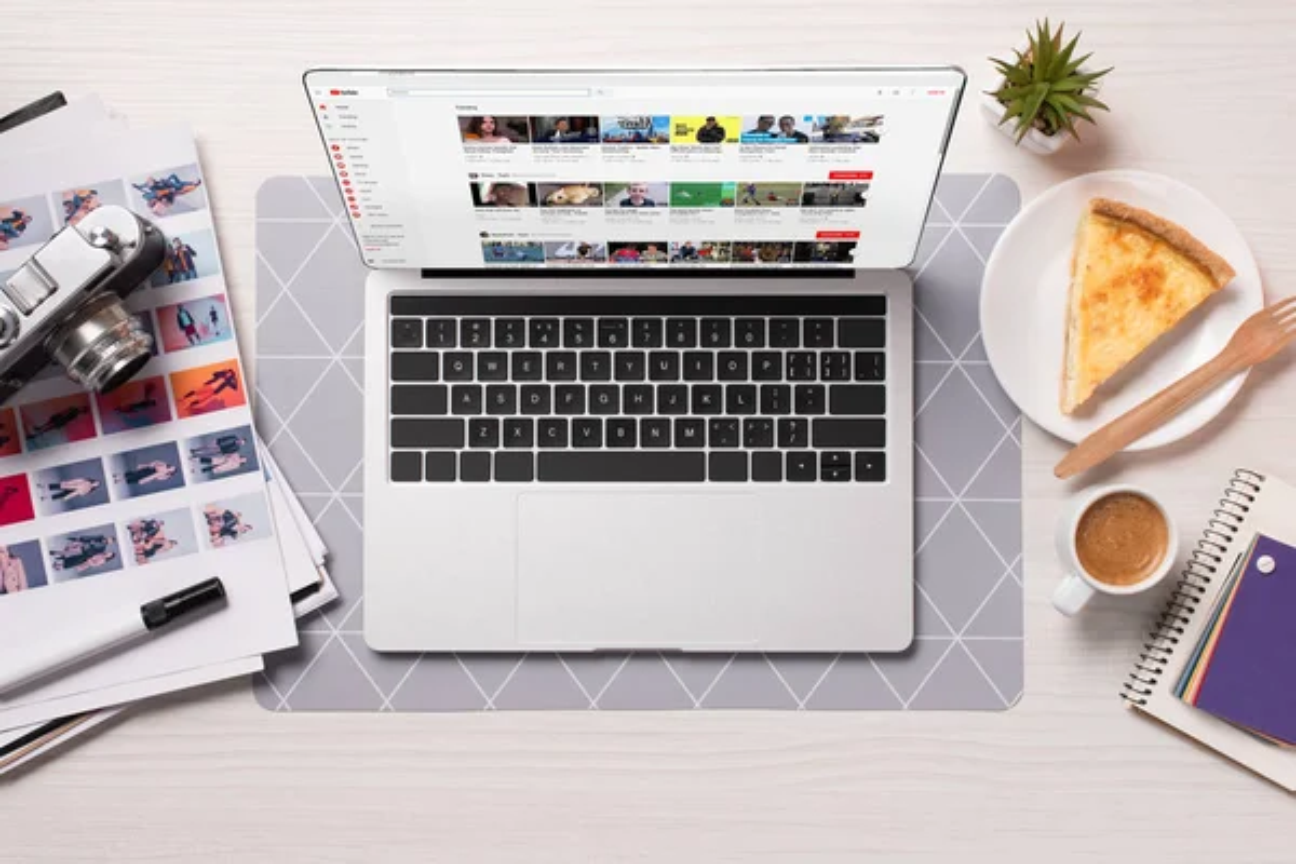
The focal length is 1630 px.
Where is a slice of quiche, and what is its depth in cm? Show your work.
Location: (1128, 290)
Edges: (1063, 413), (1169, 221)
Size in the image = √((1169 - 1063)² + (413 - 221)²) = 219 px
Real size ≈ 12.0 cm
Distance from the camera = focal length · real size / size in the image = 1630 · 12.0 / 219 = 89.3 cm
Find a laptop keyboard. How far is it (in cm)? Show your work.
Location: (636, 387)
Edges: (394, 387), (882, 387)
Size in the image = 882 - 394 = 488 px
Real size ≈ 26.7 cm
Distance from the camera = focal length · real size / size in the image = 1630 · 26.7 / 488 = 89.2 cm
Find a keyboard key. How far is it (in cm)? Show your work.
Location: (623, 467)
Edges: (536, 467), (705, 467)
Size in the image = 705 - 536 = 169 px
Real size ≈ 9.2 cm
Distance from the camera = focal length · real size / size in the image = 1630 · 9.2 / 169 = 88.7 cm
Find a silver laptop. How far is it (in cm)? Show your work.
Location: (636, 353)
Edges: (603, 74), (675, 644)
Size in the image = √((675 - 603)² + (644 - 74)²) = 575 px
Real size ≈ 31.4 cm
Distance from the camera = focal length · real size / size in the image = 1630 · 31.4 / 575 = 89.0 cm
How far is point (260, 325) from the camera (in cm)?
91.3
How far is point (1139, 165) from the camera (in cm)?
91.3
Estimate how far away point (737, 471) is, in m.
0.891
